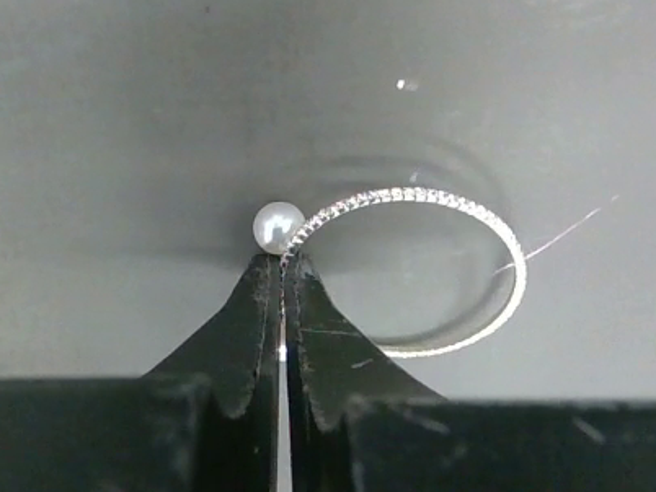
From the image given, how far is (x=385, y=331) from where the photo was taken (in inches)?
6.43

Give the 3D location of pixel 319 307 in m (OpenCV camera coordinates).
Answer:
(-0.002, 0.010, 0.110)

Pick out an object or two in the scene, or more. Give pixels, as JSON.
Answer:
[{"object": "silver hoop", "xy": [407, 194]}]

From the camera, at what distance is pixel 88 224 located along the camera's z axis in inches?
5.77

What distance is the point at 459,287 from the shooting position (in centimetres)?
15.5

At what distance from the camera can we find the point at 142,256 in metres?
0.152

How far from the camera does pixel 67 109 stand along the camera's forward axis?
0.130 m

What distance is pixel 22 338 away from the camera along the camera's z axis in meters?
0.169

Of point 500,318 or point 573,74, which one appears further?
point 500,318

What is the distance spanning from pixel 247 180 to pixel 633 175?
81 millimetres

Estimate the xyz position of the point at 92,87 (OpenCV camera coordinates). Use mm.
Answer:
(-49, -33, 126)

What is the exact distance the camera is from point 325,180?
0.453ft

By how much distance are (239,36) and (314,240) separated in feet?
0.164

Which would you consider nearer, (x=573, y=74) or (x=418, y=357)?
(x=573, y=74)

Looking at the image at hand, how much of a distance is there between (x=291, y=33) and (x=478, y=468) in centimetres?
10.2

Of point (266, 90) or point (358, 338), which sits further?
point (266, 90)

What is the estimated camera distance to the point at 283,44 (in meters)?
0.121

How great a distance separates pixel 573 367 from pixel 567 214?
0.047 m
